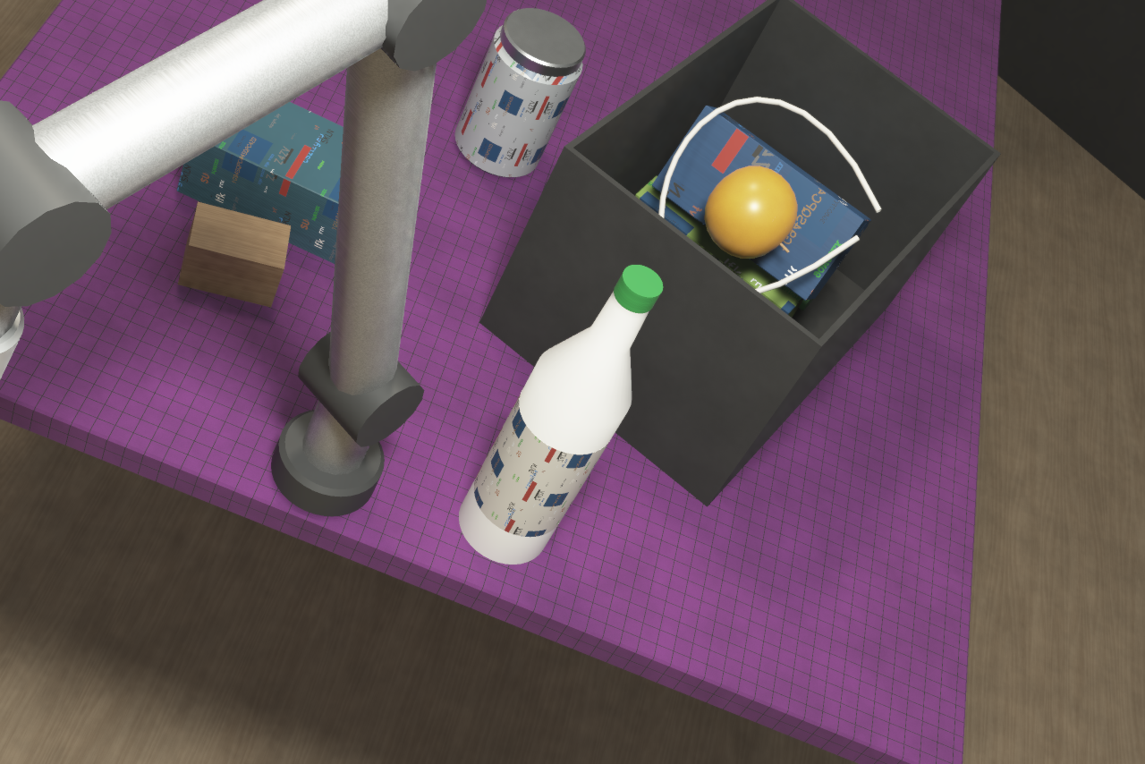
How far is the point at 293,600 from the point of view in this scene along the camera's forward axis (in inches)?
89.83

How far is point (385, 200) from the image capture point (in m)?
1.033

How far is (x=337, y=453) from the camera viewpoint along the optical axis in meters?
1.297

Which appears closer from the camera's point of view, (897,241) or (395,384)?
(395,384)

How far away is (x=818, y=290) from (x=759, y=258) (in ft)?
0.198

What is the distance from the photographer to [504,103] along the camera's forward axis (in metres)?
1.587

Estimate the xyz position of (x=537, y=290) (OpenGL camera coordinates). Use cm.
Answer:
(-3.0, 7.8, -146.4)

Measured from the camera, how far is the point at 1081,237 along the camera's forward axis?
3486 mm

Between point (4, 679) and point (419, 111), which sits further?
point (4, 679)

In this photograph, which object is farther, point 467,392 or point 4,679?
point 4,679

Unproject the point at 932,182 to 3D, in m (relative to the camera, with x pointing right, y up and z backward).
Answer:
(0.344, 0.190, -1.636)

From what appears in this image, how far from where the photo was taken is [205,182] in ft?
4.846

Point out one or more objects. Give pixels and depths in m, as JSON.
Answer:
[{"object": "jar", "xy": [521, 92], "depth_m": 1.573}]

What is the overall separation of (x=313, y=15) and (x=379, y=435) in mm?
484

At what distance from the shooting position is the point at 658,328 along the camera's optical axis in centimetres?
140.9

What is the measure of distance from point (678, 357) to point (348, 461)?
0.291m

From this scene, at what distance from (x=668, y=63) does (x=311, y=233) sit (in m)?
0.556

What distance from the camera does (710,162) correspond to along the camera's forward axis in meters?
1.530
